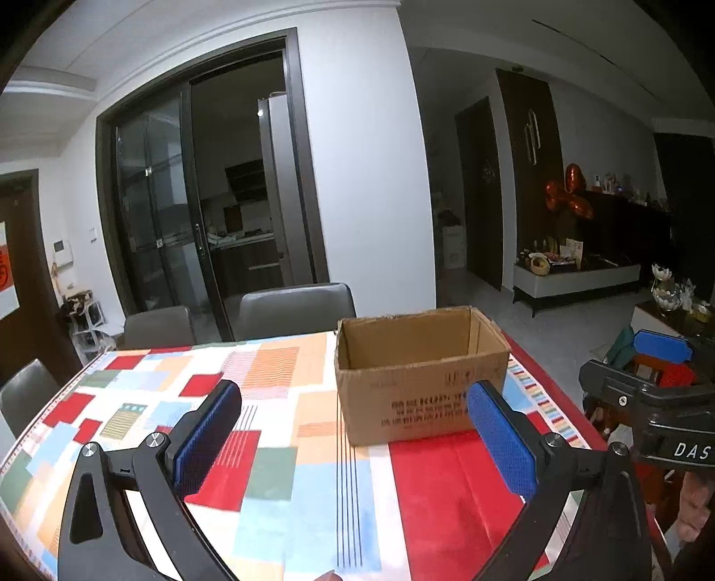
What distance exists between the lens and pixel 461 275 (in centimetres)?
329.6

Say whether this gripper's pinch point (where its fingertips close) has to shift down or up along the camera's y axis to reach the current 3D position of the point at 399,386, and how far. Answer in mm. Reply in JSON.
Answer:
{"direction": "down", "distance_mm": 68}

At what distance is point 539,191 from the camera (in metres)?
1.971

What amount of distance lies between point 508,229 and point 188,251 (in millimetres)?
2713

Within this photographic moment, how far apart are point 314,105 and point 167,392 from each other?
140.0cm

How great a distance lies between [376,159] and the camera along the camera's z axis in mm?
1263

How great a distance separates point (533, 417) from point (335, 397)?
1.192ft

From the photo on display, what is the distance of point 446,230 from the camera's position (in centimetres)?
338.0

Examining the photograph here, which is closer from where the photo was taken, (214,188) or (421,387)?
(421,387)

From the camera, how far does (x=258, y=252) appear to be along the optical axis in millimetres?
3367

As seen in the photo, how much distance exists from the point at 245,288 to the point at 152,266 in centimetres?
201.2

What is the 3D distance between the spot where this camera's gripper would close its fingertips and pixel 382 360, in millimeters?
359

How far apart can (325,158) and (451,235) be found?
2.585m

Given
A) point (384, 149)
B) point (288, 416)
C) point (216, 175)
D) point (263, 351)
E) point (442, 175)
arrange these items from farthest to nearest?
point (442, 175) → point (216, 175) → point (384, 149) → point (263, 351) → point (288, 416)

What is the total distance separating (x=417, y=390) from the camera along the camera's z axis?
0.330 metres

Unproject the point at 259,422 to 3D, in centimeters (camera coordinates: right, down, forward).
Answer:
(-17.4, 21.6, 45.0)

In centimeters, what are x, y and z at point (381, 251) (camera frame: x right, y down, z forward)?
(14.7, -27.8, 144.9)

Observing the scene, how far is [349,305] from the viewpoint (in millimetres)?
802

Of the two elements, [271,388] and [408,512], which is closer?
[408,512]

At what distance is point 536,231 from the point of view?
212.2cm

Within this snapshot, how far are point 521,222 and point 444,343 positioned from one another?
231.2 cm

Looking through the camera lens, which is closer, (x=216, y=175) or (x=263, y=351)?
(x=263, y=351)

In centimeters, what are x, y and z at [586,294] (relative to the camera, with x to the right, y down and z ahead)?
(243.5, -10.1, 211.8)

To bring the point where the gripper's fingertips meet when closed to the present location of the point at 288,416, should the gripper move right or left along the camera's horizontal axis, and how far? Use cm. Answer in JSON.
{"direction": "left", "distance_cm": 12.0}

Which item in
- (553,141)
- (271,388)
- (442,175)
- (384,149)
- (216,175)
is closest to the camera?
(271,388)

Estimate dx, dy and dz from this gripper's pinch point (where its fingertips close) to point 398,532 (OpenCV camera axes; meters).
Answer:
(0.052, 0.236, 0.108)

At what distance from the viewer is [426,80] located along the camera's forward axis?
7.920 ft
